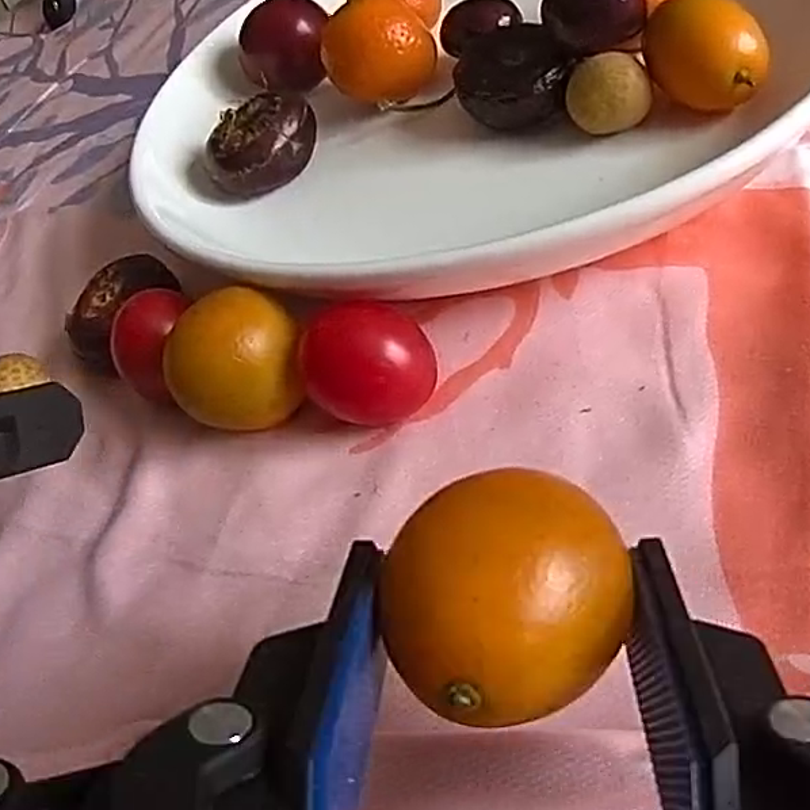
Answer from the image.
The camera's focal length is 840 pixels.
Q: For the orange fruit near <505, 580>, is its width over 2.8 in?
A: No
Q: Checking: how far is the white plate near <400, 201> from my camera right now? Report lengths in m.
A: 0.250 m
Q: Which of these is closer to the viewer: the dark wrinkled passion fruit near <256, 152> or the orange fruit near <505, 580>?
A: The orange fruit
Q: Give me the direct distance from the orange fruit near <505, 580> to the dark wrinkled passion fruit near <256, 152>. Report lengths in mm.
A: 199 mm
